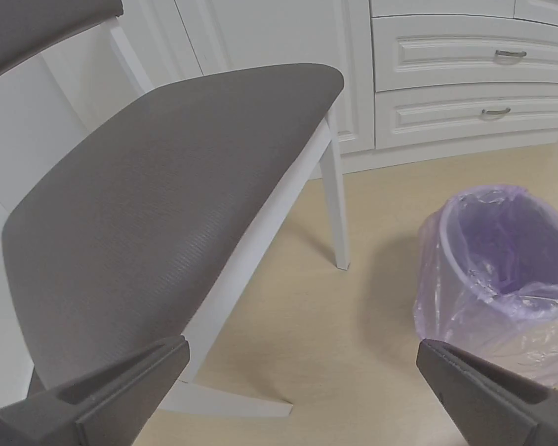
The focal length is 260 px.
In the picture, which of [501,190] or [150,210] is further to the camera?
[501,190]

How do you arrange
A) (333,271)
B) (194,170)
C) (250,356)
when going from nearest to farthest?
(194,170) → (250,356) → (333,271)

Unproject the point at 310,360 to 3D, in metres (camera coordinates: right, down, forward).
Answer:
(0.060, 0.272, 0.468)

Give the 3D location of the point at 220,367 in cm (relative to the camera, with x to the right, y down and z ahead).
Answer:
(-12.8, 30.8, 50.2)

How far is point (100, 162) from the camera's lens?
9.40 inches

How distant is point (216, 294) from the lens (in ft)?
0.591

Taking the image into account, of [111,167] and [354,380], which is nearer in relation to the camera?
[111,167]

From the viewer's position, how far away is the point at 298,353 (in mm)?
483

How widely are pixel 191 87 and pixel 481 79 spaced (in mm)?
717

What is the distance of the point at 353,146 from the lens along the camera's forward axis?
70.0cm

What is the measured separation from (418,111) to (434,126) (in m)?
0.078

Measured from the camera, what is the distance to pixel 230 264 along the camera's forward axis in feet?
0.623

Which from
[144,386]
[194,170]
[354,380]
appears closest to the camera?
[144,386]

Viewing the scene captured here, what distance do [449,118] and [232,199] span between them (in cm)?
75.0

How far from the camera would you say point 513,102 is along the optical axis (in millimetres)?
542

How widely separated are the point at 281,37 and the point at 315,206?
45.0cm

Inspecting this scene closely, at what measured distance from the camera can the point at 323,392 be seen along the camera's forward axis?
0.421m

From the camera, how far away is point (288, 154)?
18.3 centimetres

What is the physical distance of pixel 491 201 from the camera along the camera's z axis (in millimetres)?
335

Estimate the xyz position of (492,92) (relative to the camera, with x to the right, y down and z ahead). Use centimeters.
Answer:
(60.3, -37.3, 53.2)

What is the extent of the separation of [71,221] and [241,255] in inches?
5.74

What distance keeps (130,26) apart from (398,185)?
2.657ft
